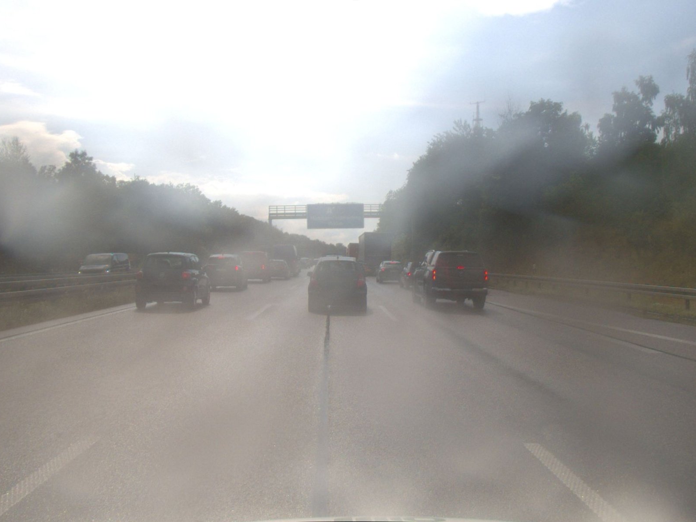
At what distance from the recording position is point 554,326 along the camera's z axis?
16197 mm

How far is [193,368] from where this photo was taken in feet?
32.3

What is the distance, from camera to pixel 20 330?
47.8 ft

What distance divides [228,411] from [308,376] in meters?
2.27

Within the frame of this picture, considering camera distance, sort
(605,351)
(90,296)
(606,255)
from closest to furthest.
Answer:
(605,351) → (90,296) → (606,255)

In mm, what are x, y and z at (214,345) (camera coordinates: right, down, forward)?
(-2395, 1443, 12658)

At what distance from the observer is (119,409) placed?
7.19m

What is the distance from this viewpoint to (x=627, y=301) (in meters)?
23.7

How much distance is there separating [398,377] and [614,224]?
138 feet

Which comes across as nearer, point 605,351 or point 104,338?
point 605,351

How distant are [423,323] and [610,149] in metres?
51.1

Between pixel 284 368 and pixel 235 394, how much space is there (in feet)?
5.47

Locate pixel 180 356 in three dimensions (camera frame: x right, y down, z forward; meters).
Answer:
(-2.58, 1.41, 10.87)

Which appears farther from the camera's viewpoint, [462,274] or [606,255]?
[606,255]

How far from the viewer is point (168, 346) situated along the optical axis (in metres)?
12.2

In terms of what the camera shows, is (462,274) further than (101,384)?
Yes

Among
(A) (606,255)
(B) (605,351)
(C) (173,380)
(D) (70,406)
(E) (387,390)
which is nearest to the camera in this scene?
(D) (70,406)

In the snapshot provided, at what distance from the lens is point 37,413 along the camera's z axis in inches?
275

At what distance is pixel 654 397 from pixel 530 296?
2264 centimetres

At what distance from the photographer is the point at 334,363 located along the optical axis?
10411 mm

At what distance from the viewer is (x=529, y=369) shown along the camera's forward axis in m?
10.0

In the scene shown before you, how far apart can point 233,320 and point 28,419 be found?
10941 millimetres

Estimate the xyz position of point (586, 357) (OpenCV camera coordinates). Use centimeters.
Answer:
(378, 147, 1114)
